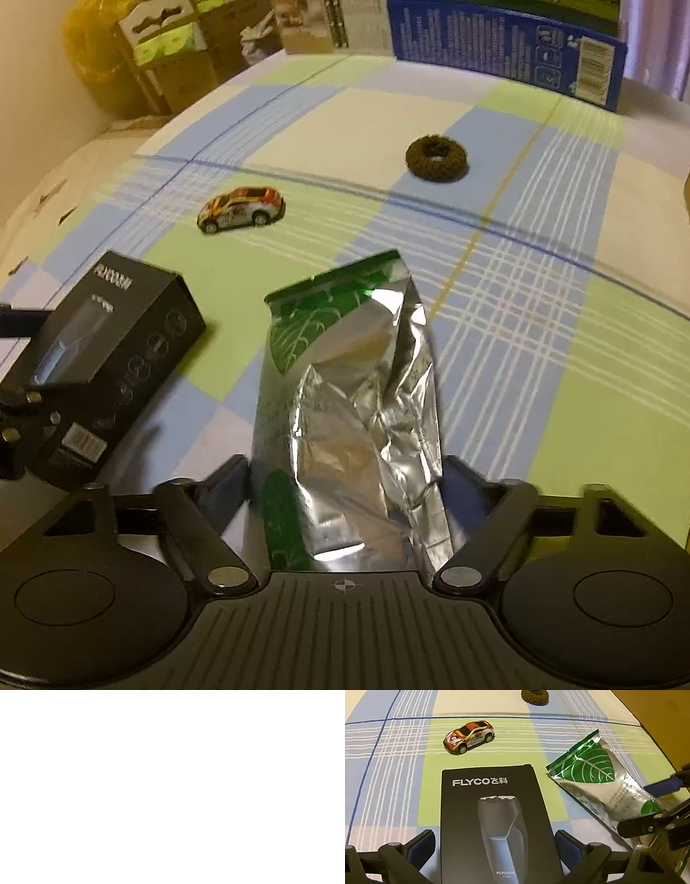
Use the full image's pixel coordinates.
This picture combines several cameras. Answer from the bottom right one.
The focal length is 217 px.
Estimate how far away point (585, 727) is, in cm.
30.9
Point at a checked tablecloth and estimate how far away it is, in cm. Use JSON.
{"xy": [384, 770], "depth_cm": 22.7}
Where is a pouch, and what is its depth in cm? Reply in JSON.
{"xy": [594, 770], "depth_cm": 20.5}
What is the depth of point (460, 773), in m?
0.163
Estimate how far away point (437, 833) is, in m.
0.187
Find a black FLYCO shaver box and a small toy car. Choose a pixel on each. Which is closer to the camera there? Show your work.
Black FLYCO shaver box: at (495, 805), depth ~ 14.5 cm
Small toy car: at (469, 735), depth ~ 24.9 cm
Compare the depths: 14.5 < 24.9
Answer: black FLYCO shaver box
